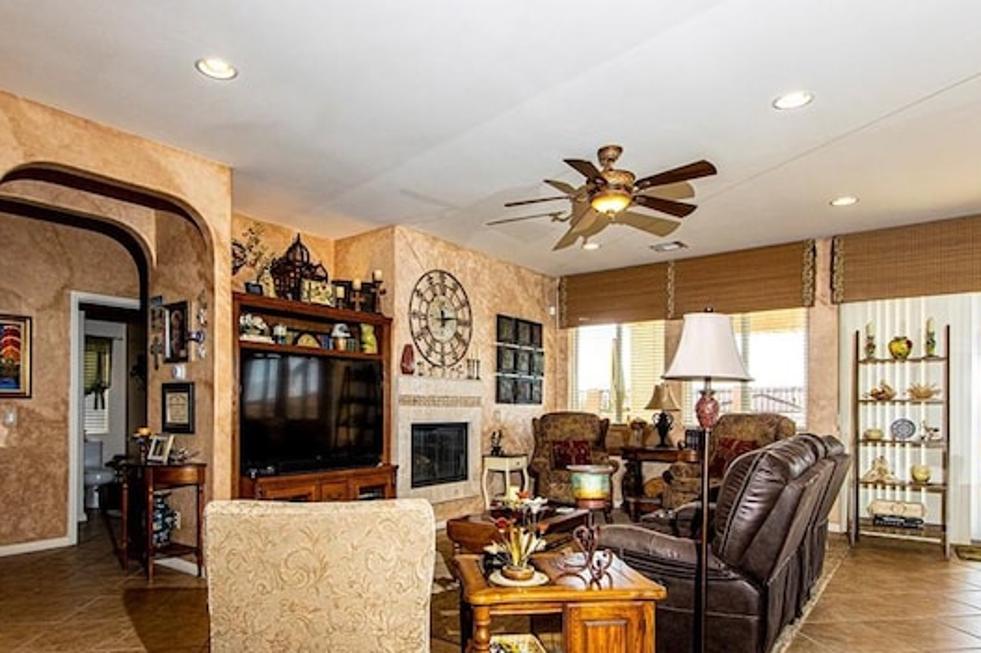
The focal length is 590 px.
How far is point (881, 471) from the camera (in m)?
5.594
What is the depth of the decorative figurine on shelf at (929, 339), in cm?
538.7
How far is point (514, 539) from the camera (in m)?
2.150
